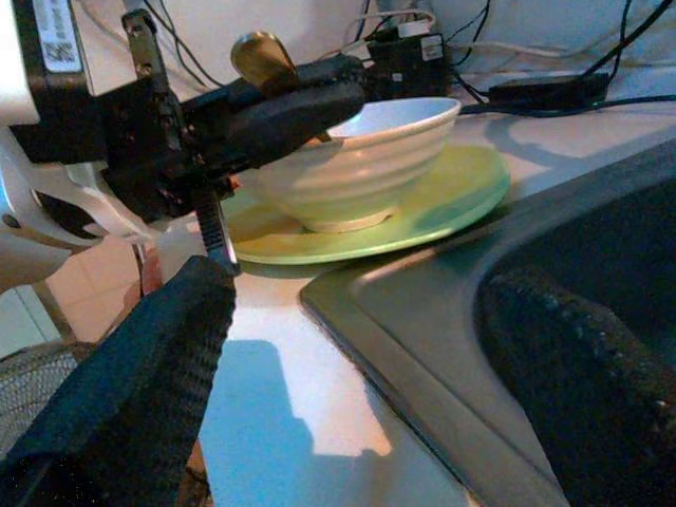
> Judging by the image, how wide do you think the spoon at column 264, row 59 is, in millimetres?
Approx. 19 millimetres.
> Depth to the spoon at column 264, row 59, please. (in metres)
Approx. 0.16 metres.
